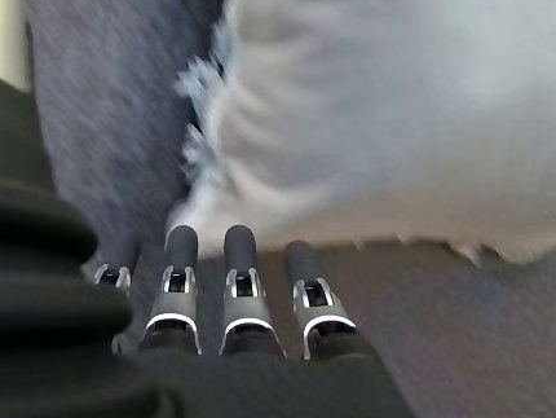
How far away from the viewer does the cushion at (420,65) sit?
243 millimetres.

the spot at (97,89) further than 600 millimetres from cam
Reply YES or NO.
NO.

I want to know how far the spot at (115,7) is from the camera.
251 millimetres.

